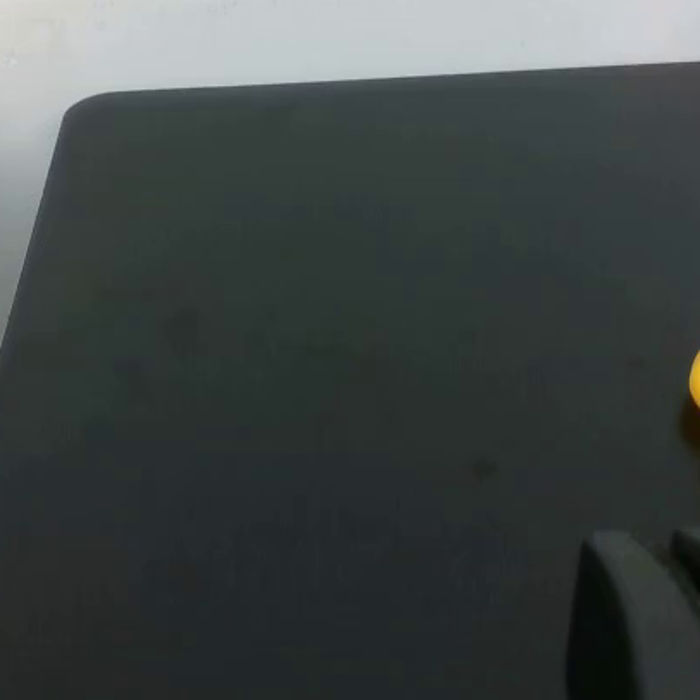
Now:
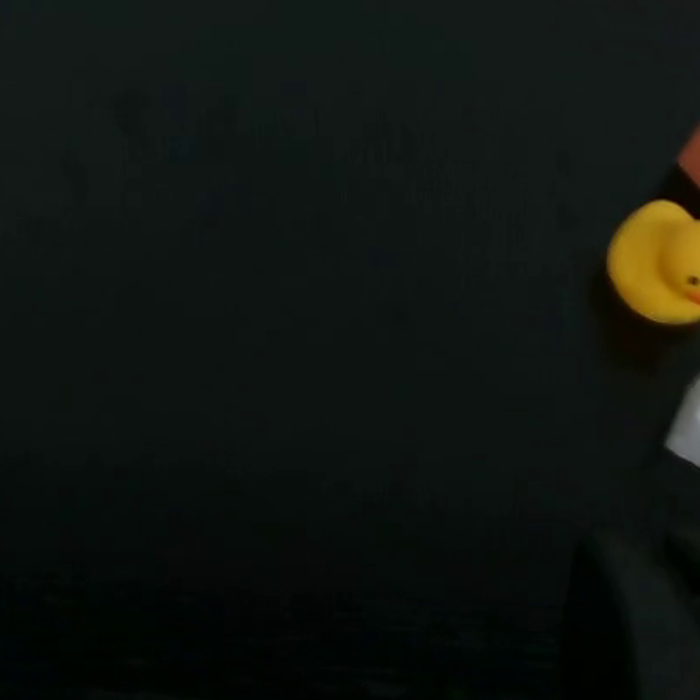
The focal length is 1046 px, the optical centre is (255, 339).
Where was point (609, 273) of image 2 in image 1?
[696, 402]
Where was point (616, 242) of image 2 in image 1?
[695, 371]
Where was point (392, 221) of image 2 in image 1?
[456, 386]
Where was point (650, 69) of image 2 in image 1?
[685, 231]
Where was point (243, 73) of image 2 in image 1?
[288, 285]
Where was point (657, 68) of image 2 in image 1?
[691, 229]
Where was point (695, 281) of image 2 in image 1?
out of view
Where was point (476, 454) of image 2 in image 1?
hidden
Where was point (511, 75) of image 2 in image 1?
[548, 253]
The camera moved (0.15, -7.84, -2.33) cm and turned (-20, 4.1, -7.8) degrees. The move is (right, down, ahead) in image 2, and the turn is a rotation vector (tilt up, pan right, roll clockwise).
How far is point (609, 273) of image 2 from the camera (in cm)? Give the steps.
In image 1: (696, 402)
Lens distortion: small
Without the rotation = (696, 402) rotated by (20, -4.1, 7.8) degrees = (634, 89)
Parallax in y = 89 - 273 = -184 px
Pixels from centre = 89 - 339 = -250 px
Depth = (focal length × move down - pixels from centre × move ahead) / parallax = (1046 × (-7.84) - (-250) × (-2.33)) / (-184) = (-8200.64 - 582.5) / (-184) = -8783.14 / (-184) = 47.7 cm
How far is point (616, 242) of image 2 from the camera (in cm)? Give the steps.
In image 1: (695, 371)
Lens distortion: small
Without the rotation = (695, 371) rotated by (20, -4.1, 7.8) degrees = (642, 57)
Parallax in y = 57 - 242 = -185 px
Pixels from centre = 57 - 339 = -282 px
Depth = (focal length × move down - pixels from centre × move ahead) / parallax = (1046 × (-7.84) - (-282) × (-2.33)) / (-185) = (-8200.64 - 657.06) / (-185) = -8857.7 / (-185) = 47.9 cm
